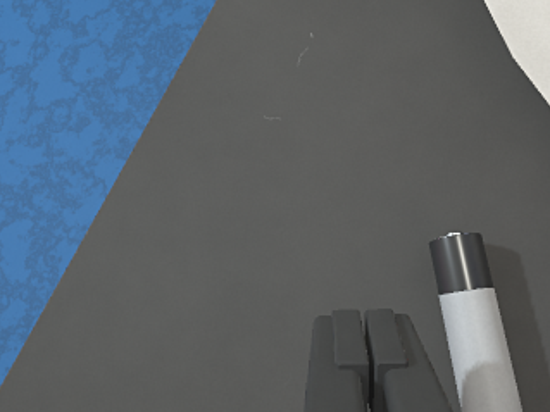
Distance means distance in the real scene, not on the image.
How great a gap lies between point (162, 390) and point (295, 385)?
3.9 centimetres

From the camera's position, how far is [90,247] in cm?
17.1

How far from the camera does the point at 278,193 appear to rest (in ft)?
0.518

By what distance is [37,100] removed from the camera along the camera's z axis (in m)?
1.022

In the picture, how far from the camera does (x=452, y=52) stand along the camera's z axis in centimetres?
15.3

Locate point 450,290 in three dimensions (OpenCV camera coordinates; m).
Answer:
(0.045, 0.021, 0.126)

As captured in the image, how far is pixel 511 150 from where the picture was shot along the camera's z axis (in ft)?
0.465

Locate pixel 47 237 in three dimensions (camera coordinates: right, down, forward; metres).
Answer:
(-0.398, 0.052, 0.944)

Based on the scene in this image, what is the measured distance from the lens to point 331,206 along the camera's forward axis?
0.500ft

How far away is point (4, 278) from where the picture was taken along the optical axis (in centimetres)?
94.7

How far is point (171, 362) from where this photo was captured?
155 millimetres
